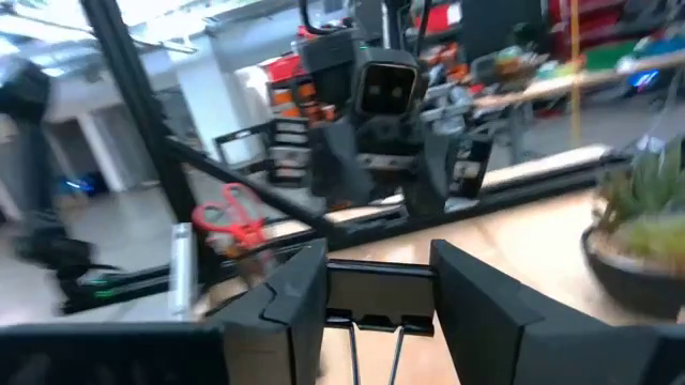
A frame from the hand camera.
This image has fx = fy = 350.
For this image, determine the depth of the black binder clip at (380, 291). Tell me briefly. Looks like 0.098 metres.
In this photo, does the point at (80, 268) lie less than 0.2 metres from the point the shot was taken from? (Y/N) N
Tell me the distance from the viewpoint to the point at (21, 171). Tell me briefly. Looks like 0.550 metres.
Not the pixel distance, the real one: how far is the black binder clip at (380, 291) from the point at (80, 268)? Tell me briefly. ~0.664 metres
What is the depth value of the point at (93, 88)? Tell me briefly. Looks like 4.672 metres.
